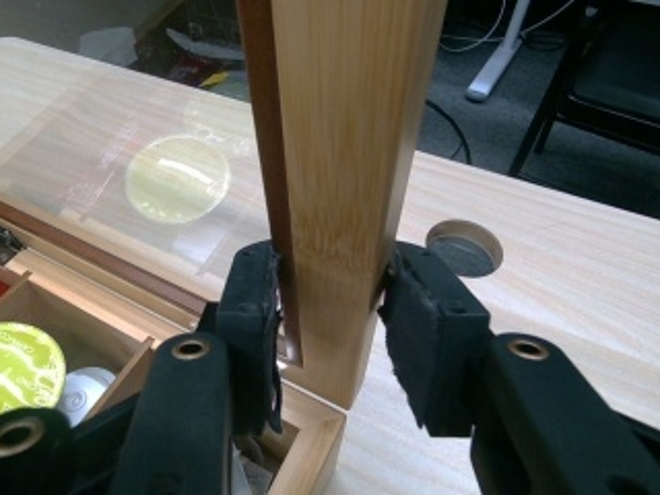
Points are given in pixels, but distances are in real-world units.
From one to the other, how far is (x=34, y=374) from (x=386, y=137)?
0.547ft

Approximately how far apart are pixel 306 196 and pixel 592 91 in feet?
3.114

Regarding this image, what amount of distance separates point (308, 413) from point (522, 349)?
10.1 centimetres

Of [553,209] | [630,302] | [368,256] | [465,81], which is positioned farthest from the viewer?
[465,81]

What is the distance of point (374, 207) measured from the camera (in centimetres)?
7.4

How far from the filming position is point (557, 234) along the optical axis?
0.319 metres

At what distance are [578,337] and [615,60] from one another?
2.775 ft

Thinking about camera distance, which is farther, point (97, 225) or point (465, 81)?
point (465, 81)

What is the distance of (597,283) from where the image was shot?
11.52 inches

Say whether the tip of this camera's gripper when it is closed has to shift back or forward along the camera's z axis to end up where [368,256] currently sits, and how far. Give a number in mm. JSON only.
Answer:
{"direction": "back", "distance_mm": 29}

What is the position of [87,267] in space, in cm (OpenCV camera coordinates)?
(-10.4, 0.8, 18.3)

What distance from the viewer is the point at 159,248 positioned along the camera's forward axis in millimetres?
176

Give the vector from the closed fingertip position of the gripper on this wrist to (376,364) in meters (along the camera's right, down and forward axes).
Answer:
(0.026, 0.058, 0.137)

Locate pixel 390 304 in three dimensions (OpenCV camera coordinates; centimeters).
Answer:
(1.2, 1.2, 9.5)

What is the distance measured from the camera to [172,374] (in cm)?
6.1

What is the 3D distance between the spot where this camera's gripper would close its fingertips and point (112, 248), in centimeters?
11.3

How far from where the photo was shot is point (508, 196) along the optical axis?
0.340 m

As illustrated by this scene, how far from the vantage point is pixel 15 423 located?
5.3cm

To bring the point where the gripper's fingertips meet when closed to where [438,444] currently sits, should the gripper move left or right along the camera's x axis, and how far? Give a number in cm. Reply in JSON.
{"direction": "right", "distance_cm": 5.3}

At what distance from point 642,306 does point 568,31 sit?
1893mm

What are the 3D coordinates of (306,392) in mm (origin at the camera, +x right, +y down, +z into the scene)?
(-9, 52, 160)

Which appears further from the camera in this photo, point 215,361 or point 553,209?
point 553,209

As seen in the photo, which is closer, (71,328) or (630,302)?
(71,328)

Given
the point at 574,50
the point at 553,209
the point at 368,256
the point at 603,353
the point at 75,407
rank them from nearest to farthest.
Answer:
the point at 368,256
the point at 75,407
the point at 603,353
the point at 553,209
the point at 574,50

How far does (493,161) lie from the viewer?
134.7 cm

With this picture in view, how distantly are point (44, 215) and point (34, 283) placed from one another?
0.030m

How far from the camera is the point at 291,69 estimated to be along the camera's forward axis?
0.199 feet
